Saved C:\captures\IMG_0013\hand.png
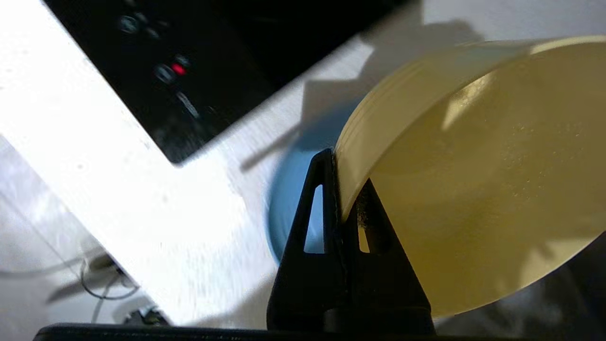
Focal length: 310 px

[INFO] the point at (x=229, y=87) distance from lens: 10.8 inches
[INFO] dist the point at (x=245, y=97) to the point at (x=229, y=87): 0.6 inches
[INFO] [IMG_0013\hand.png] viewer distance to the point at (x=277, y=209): 11.1 inches
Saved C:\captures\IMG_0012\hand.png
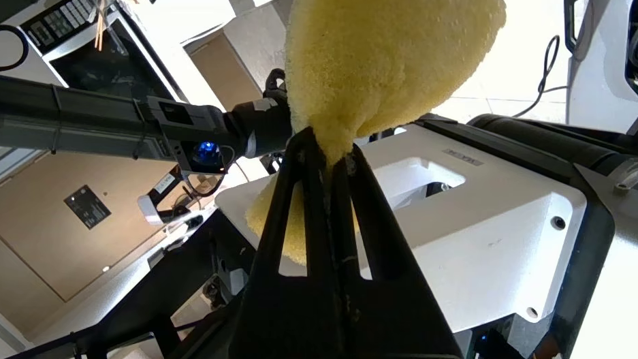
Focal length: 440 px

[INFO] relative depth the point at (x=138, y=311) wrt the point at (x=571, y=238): -1.9 inches
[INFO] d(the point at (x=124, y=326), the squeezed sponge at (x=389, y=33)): 11.8 inches
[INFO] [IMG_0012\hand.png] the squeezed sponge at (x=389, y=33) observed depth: 4.5 inches
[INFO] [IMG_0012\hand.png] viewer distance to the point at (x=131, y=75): 54.3 inches
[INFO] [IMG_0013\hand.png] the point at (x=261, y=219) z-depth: 11.8 inches
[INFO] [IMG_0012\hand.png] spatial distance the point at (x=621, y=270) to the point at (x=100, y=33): 52.9 inches
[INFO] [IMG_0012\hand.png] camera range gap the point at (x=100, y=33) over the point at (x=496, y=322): 29.9 inches
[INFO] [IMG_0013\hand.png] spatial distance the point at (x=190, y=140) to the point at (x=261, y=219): 3.9 inches
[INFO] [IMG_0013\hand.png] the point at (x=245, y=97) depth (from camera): 10.9 inches
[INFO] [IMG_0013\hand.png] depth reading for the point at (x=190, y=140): 11.0 inches
